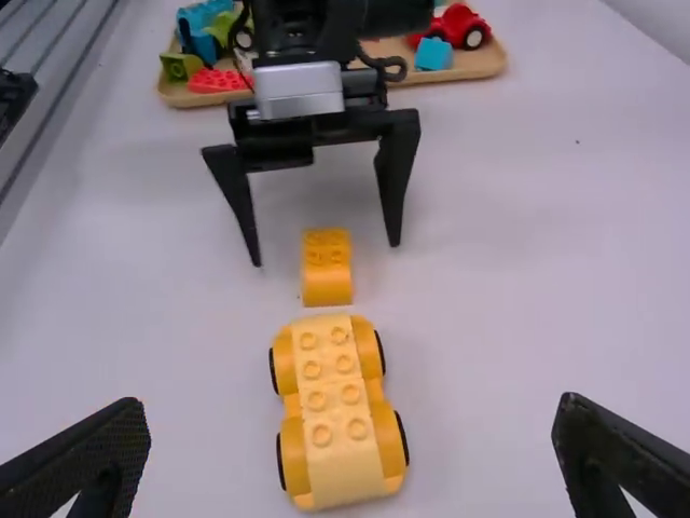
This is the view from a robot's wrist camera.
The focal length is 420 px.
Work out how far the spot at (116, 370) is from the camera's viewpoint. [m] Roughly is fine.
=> 0.25 metres
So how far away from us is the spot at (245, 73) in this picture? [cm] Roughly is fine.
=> 45 centimetres
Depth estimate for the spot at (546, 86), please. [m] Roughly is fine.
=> 0.44 metres
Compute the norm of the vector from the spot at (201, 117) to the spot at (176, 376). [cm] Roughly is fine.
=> 28 centimetres
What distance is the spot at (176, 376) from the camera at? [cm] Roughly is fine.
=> 25 centimetres
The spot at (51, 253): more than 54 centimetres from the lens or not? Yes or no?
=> no
